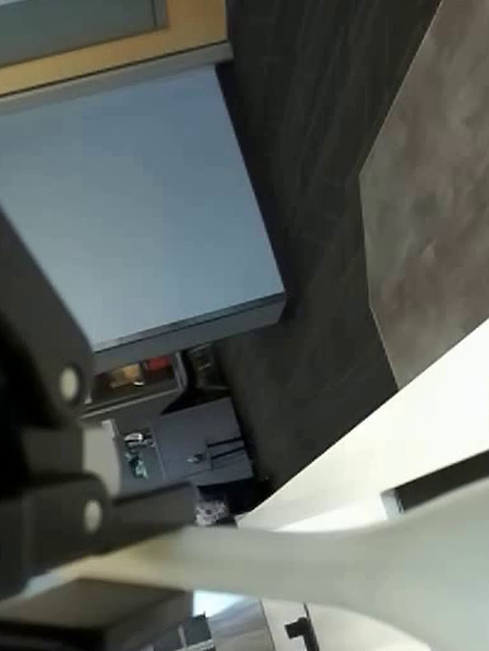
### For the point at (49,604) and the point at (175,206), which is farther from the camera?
point at (175,206)

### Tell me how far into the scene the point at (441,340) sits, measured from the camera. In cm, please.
354.3

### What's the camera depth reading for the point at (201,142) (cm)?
554.1

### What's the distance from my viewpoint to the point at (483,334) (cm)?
67.5

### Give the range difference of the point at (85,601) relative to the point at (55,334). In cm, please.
3.3

